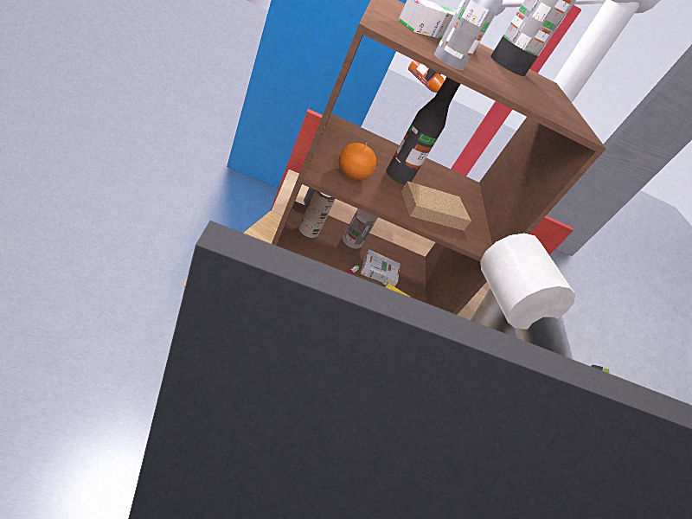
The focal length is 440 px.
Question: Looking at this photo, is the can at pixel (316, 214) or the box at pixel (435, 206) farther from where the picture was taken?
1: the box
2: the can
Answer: 2

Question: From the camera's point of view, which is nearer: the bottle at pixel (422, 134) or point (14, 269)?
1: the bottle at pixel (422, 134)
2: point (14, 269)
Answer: 1

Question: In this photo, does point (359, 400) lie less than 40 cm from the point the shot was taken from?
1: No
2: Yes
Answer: 2

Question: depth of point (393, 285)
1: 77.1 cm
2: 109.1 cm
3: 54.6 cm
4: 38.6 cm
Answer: 2

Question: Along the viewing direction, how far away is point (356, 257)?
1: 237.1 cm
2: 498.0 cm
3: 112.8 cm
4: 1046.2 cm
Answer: 3

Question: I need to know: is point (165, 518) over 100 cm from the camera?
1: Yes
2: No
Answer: 2

